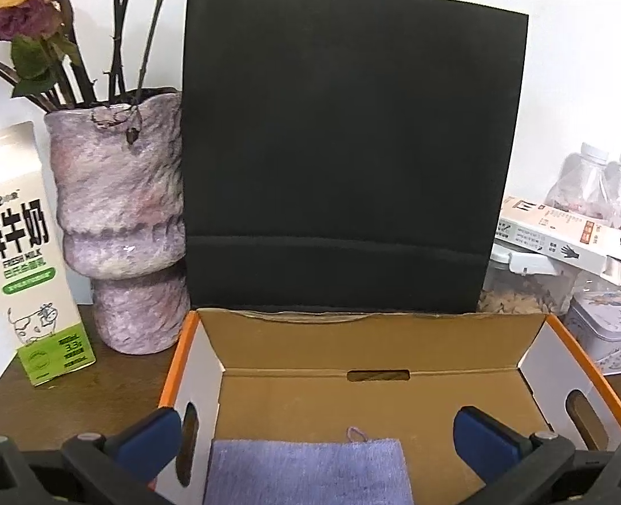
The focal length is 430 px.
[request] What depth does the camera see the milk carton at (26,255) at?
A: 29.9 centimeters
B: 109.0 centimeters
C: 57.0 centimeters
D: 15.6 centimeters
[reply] A
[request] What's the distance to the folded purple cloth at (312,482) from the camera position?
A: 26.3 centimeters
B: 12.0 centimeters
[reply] A
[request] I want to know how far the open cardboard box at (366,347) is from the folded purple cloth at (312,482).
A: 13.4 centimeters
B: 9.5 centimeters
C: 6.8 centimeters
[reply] A
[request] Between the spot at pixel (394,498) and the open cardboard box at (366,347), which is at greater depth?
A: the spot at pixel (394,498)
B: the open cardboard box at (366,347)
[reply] B
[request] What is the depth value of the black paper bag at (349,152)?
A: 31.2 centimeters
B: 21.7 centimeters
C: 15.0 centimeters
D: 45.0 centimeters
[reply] A
